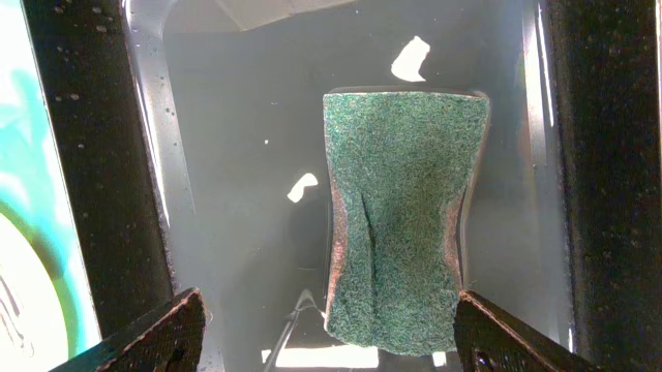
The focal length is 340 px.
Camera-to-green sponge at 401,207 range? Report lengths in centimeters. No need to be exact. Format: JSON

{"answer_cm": 11}

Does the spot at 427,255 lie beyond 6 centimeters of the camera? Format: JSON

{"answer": true}

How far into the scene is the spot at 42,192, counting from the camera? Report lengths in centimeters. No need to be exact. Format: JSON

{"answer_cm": 16}

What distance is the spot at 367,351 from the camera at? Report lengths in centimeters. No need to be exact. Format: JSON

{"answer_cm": 15}

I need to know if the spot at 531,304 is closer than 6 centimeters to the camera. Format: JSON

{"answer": false}

